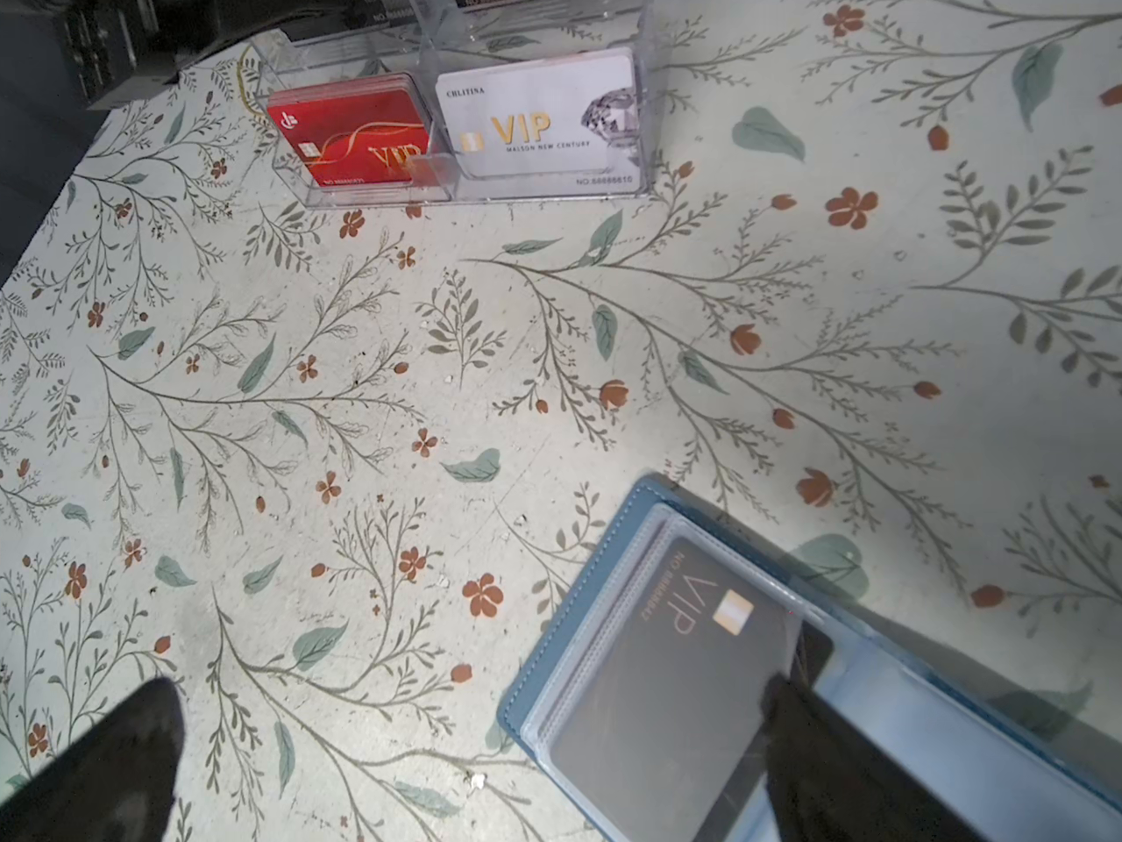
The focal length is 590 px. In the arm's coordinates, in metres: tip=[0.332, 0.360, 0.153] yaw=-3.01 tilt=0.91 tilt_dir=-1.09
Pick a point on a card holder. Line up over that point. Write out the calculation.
Card holder: at (573, 617)
Where the gripper would land: (618, 661)
Offset right in the picture: about -0.016 m
Offset up in the picture: about 0.013 m
Picture right, in the arm's axes = (cos(yaw), sin(yaw)) = (cos(-3.01), sin(-3.01)) = (-0.991, -0.131)
Picture up, in the arm's axes = (-sin(yaw), cos(yaw)) = (0.131, -0.991)
Move = offset right * picture right + offset up * picture up = -0.016 * (-0.991, -0.131) + 0.013 * (0.131, -0.991) = (0.018, -0.011) m
Goal = tip + move = (0.332, 0.360) + (0.018, -0.011) = (0.350, 0.349) m
Length of the move = sqrt(0.018^2 + (-0.011)^2) = 0.021 m
Already lined up (within 0.02 m)? 0.021 >= 0.02, so no
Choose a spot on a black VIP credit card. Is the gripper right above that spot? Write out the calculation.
Black VIP credit card: at (658, 702)
Where the gripper would land: (618, 661)
Offset right in the picture: about 0.012 m
Offset up in the picture: about -0.012 m
Picture right, in the arm's axes = (cos(yaw), sin(yaw)) = (cos(-3.01), sin(-3.01)) = (-0.991, -0.131)
Picture up, in the arm's axes = (-sin(yaw), cos(yaw)) = (0.131, -0.991)
Move = offset right * picture right + offset up * picture up = 0.012 * (-0.991, -0.131) + (-0.012) * (0.131, -0.991) = (-0.013, 0.010) m
Goal = tip + move = (0.332, 0.360) + (-0.013, 0.010) = (0.319, 0.370) m
Length of the move = sqrt((-0.013)^2 + 0.010^2) = 0.016 m
Lined up (within 0.02 m)? 0.016 < 0.02, so yes
